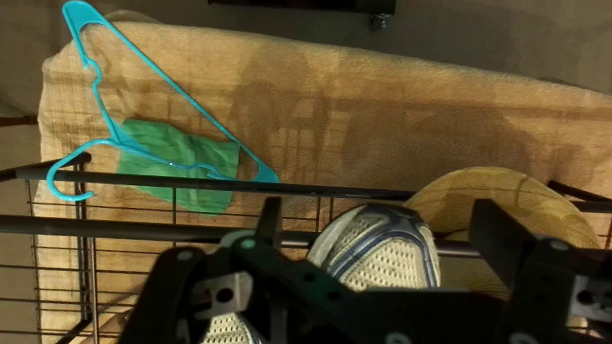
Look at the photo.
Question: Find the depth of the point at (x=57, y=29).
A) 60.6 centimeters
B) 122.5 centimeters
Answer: B

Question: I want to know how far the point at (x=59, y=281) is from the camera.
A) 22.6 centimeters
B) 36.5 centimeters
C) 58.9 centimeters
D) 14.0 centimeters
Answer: C

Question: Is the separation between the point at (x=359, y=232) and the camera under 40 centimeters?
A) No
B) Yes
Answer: B

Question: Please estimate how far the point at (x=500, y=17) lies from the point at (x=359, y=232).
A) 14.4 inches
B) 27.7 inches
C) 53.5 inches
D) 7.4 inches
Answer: C

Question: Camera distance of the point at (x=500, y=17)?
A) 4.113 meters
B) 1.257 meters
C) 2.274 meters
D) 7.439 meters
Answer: B

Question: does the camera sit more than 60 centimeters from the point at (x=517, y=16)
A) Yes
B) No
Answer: A

